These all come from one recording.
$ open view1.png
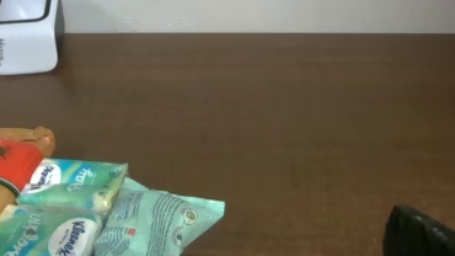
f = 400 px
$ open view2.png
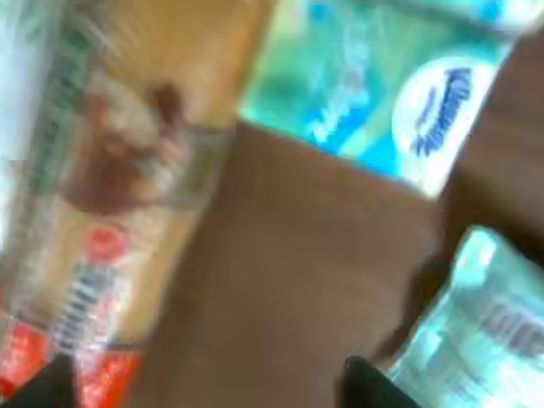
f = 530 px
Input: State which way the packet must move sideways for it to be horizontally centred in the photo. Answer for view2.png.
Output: Left.
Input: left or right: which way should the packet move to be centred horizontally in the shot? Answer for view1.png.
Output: Right.
